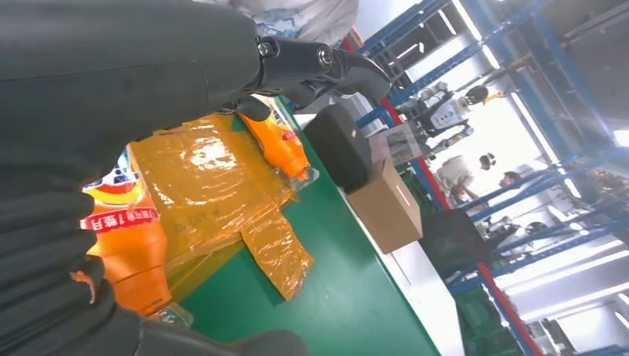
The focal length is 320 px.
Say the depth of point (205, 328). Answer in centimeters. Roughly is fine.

32 cm

